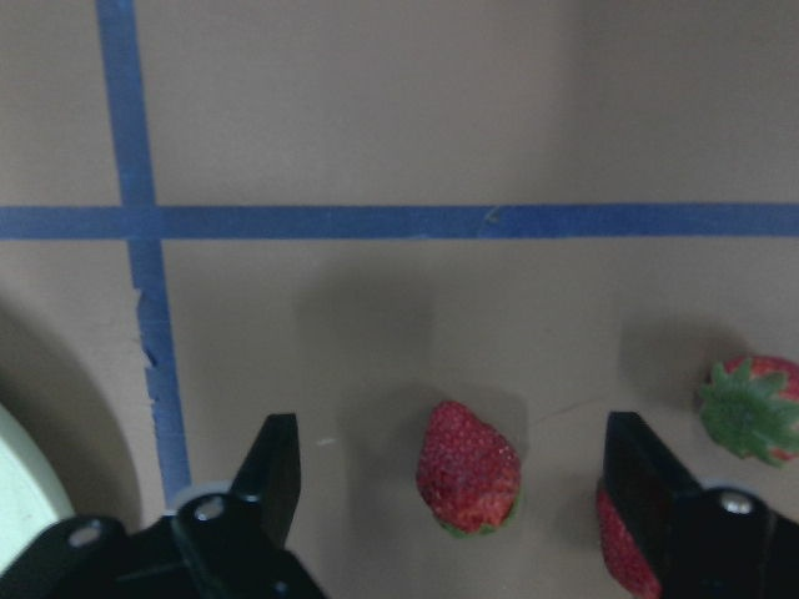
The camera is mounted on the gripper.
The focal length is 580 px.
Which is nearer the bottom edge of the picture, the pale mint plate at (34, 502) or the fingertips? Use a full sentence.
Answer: The pale mint plate at (34, 502) is closer to the bottom edge than the fingertips.
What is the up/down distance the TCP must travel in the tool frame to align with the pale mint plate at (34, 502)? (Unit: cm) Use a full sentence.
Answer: In the end effector frame, the vertical misalignment between the approach axis and the pale mint plate at (34, 502) is 2.8 cm down.
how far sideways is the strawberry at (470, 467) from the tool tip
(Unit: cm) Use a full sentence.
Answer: I need to move sideways to line up with the strawberry at (470, 467), and the move is 0.6 cm to the right.
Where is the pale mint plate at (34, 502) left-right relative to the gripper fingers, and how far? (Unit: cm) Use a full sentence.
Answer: The sideways correction needed to align the end effector with the pale mint plate at (34, 502) is 12.6 cm to the left.
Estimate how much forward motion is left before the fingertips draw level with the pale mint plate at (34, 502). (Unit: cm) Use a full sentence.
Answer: Depth-wise, along the approach, the pale mint plate at (34, 502) lies in front of the fingers by 1.0 cm.
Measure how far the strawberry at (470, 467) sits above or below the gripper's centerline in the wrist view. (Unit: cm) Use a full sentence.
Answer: In the wrist camera image, the vertical offset of the strawberry at (470, 467) from the gripper's pointing line is 1.1 cm down.
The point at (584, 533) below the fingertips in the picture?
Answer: Yes.
